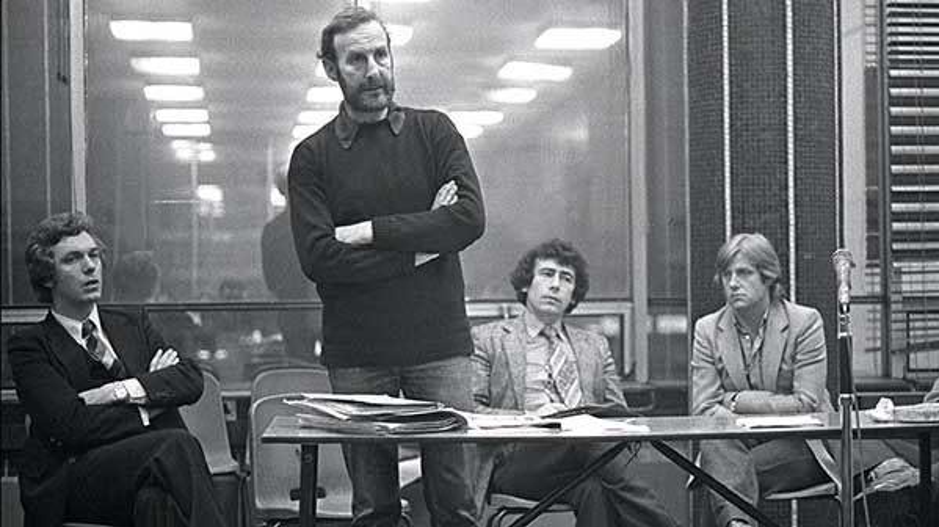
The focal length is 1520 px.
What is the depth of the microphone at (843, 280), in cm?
325.2
